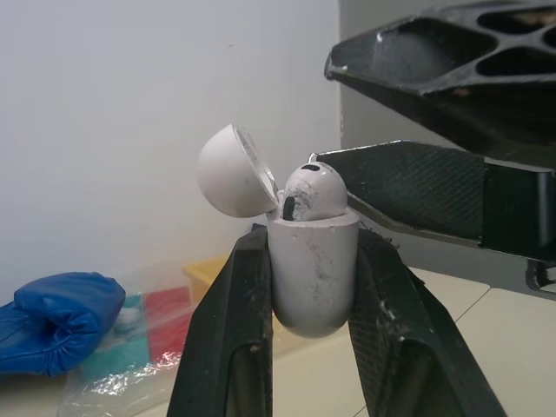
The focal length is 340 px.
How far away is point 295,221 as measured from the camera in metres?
0.074

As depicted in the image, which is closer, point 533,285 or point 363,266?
point 363,266

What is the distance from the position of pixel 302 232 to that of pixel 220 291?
20mm

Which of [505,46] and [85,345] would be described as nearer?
[505,46]

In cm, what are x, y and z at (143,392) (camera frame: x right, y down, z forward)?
(-13.6, 18.3, 34.1)

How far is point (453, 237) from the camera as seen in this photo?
0.094m

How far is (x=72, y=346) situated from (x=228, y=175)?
0.357 metres

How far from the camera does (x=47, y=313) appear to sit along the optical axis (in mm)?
337

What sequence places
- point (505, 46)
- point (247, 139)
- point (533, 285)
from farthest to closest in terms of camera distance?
point (533, 285), point (247, 139), point (505, 46)

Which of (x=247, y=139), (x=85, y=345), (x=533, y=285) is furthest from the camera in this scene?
(x=85, y=345)

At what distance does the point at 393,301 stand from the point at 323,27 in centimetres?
89.8

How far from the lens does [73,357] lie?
333 mm

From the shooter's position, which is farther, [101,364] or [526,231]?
[101,364]

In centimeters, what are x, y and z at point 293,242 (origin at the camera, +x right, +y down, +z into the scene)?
(0.3, 0.7, 7.2)

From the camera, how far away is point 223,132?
7.6 cm

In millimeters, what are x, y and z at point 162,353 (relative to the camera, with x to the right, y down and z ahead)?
(-127, 157, 374)

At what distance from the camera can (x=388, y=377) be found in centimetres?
6.2

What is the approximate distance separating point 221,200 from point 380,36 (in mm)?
47

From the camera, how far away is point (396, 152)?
0.092 metres

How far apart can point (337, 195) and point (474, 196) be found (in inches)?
1.77

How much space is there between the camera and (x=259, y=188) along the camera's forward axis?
72 mm

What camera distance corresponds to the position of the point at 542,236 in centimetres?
9.2
